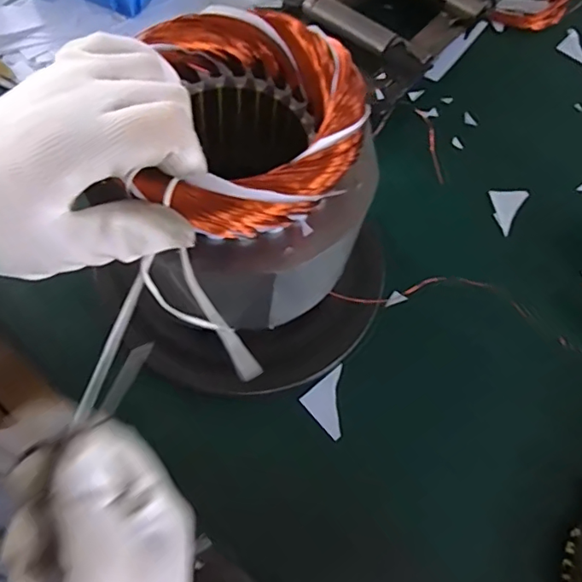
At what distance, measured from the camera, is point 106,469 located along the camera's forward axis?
0.240 meters

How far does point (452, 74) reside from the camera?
1.602 feet

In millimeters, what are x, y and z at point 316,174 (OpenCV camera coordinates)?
(10, -51, 228)

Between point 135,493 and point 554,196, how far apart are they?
38.0cm

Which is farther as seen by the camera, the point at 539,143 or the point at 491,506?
the point at 539,143

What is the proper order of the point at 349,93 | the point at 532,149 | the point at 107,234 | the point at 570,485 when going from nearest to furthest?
the point at 107,234, the point at 349,93, the point at 570,485, the point at 532,149

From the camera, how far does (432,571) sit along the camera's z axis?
1.073 ft

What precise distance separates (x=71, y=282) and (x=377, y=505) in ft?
0.842

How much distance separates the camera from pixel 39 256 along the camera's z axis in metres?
0.210

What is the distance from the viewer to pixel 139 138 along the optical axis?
198mm

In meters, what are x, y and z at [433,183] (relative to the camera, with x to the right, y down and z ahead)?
(0.112, -0.087, 0.426)

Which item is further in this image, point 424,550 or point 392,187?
point 392,187

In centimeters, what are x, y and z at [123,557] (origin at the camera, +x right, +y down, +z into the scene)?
(-7.0, 10.9, 21.7)

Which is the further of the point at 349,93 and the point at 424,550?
the point at 424,550

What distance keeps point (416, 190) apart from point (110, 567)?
0.330 meters

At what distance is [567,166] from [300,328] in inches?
10.96

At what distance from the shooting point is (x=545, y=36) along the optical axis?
1.741 ft

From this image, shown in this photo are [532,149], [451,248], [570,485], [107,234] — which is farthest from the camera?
[532,149]

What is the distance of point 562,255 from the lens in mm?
404

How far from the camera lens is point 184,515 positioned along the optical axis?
0.842ft

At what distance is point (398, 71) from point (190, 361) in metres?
0.295

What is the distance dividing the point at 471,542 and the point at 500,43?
44.5cm

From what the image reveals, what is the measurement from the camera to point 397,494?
0.361m
